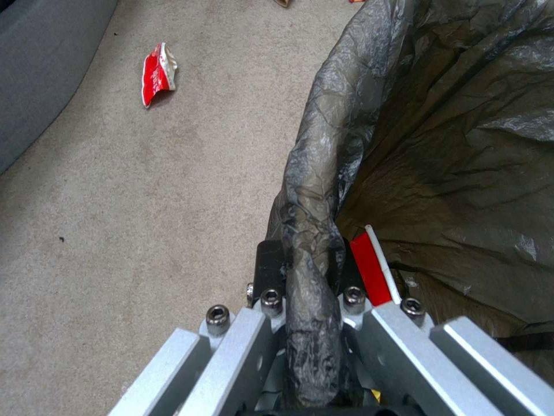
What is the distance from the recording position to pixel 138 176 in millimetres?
632

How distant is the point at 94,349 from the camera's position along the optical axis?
1.514 feet

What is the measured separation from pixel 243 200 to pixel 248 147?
121mm

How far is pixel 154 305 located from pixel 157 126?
0.36 meters

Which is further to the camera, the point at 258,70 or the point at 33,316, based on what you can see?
the point at 258,70

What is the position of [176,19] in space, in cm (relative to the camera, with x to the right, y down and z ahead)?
(-33.2, -47.9, 93.6)

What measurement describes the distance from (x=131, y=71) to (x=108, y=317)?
56.0 cm

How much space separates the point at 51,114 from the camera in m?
0.69

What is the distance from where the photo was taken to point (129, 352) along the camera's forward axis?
18.12 inches

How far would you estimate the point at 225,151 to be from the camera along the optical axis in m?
0.67

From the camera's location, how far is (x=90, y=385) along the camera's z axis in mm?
436

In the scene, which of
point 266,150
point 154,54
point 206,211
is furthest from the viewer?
point 154,54

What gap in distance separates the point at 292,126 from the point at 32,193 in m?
0.59

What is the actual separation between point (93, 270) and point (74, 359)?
0.402 ft

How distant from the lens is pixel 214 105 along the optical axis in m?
0.74

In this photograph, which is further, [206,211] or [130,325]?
[206,211]

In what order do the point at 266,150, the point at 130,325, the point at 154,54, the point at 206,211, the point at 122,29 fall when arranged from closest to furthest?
the point at 130,325
the point at 206,211
the point at 266,150
the point at 154,54
the point at 122,29

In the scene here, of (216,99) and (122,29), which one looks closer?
(216,99)

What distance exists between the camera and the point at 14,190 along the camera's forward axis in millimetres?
610

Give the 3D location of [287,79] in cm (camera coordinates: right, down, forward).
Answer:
(3.3, -27.8, 79.4)

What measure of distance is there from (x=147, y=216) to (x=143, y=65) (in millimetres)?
426

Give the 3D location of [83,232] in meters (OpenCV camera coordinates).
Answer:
(-0.388, 0.033, 0.564)

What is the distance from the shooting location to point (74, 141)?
26.84 inches
